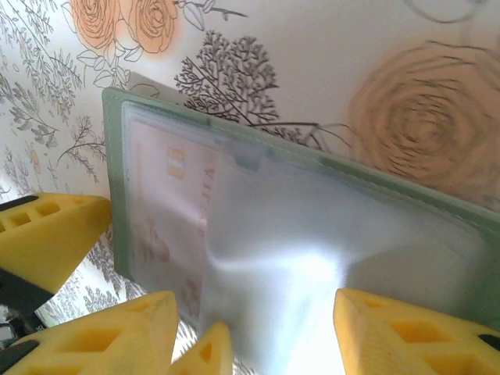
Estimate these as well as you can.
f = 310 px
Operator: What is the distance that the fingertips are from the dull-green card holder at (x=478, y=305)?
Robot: 58 millimetres
